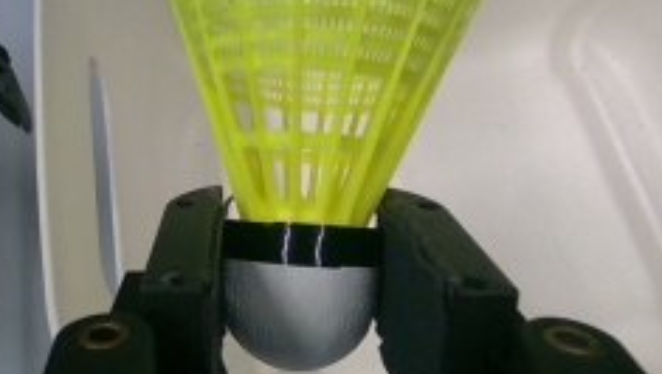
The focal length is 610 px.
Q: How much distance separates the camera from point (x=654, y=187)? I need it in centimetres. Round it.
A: 30 cm
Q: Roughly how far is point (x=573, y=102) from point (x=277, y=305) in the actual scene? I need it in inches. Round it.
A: 11 in
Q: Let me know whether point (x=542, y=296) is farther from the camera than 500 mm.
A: No
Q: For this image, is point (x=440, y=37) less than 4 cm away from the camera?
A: No
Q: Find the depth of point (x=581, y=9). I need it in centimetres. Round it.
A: 32 cm
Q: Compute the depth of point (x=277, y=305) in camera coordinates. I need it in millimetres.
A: 88 mm
